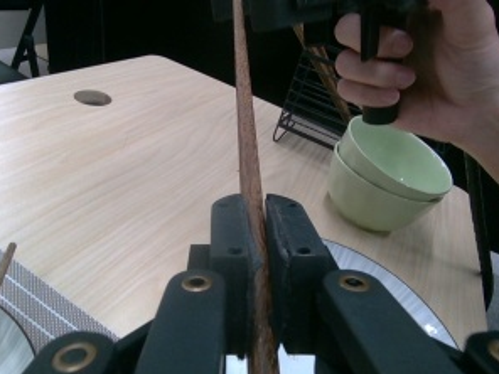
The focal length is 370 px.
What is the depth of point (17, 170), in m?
0.340
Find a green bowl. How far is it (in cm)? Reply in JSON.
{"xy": [383, 152], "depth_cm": 42.3}
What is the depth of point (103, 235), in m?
0.303
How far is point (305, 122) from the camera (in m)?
0.583
